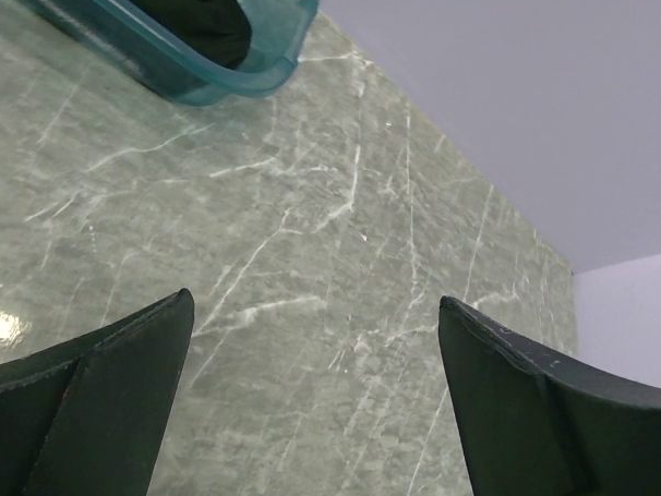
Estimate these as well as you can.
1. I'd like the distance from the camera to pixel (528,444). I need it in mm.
81 mm
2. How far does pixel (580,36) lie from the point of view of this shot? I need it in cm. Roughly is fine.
54 cm
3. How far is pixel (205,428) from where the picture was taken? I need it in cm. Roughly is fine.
32 cm
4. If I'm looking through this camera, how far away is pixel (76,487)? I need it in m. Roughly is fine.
0.08 m
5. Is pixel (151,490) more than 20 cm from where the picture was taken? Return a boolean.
True
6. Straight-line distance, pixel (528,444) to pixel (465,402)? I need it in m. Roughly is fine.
0.04 m
